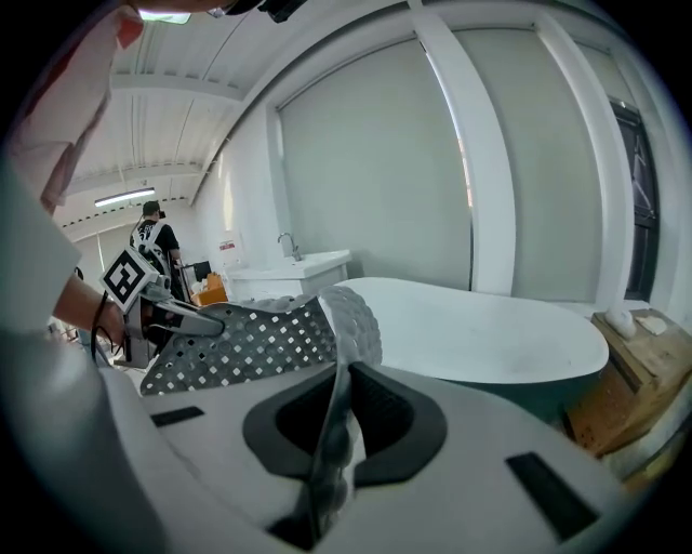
**Question:** How far from the camera would you say pixel (269,368) is?
**Answer:** Around 20.2cm

**Question:** What's the z-distance of pixel (491,264) from the camera?
**Answer:** Around 73.0cm

**Question:** Which has the larger distance to the camera, pixel (249,256) or pixel (380,159)?
**Answer:** Pixel (249,256)

**Question:** Less than 200cm between the lens and pixel (446,264)? True or false?
**Answer:** True

**Question:** Estimate the real-world distance between pixel (269,368) and pixel (491,264).
**Answer:** Around 105.6cm

